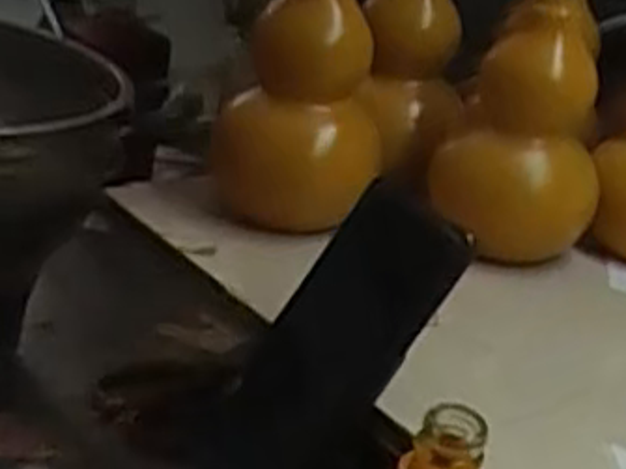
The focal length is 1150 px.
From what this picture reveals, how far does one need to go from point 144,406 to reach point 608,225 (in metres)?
0.314

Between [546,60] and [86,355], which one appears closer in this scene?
[546,60]

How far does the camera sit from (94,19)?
91.5 centimetres

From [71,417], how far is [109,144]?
0.552 ft

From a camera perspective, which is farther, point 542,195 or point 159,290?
point 159,290

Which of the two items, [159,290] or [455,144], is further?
[159,290]

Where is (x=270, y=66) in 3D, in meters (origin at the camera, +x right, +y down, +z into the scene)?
(-0.028, -0.108, 0.752)

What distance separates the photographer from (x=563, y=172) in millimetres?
696

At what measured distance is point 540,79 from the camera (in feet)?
2.150

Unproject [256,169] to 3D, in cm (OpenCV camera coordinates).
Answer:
(-3.4, -4.0, 71.4)

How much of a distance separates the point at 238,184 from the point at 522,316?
0.676ft

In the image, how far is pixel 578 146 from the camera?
2.258ft

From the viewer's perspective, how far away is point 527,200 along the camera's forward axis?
0.702m

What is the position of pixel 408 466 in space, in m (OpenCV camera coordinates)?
(0.036, 0.088, 0.434)

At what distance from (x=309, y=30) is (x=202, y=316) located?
257 millimetres

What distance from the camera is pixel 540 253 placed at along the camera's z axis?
28.77 inches

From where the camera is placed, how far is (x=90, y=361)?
83.9 cm

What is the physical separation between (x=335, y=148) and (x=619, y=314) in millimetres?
195

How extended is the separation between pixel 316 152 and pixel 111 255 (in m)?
0.226

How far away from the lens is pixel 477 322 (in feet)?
2.067

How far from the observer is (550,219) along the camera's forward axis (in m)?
0.713
